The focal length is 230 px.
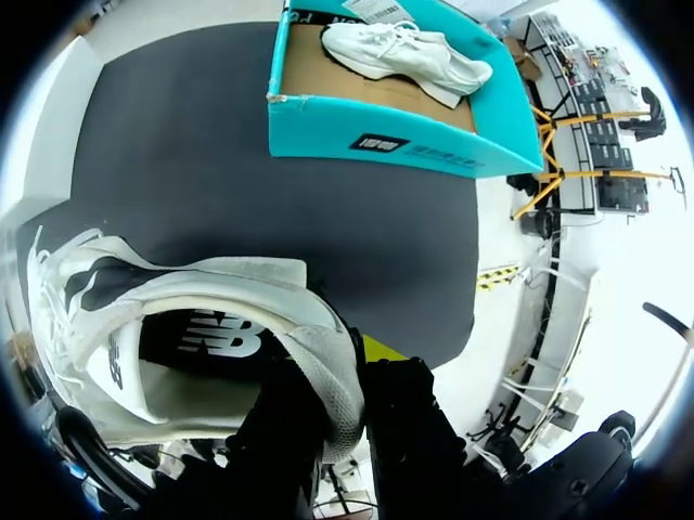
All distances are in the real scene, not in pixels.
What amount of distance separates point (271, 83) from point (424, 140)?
0.169 meters

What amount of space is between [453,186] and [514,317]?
7.124ft

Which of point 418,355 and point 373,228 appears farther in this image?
point 418,355

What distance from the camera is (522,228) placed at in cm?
165.9

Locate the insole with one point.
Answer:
[184, 363]

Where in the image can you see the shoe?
[218,282]

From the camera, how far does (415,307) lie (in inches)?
15.27

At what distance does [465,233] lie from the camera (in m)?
0.407

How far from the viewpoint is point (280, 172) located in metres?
0.288

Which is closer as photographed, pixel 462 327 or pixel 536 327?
pixel 462 327

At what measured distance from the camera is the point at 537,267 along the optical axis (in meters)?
1.867

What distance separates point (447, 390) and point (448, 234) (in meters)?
1.838

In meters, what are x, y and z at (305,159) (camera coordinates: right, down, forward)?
(-0.060, -0.133, 0.296)

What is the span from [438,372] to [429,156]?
1.718 m

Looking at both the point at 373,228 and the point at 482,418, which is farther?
the point at 482,418

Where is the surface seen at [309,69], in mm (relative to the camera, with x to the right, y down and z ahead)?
(-61, -289, 267)

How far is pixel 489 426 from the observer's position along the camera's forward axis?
6.449ft

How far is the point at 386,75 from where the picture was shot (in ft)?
0.979

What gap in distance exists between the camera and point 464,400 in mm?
1740
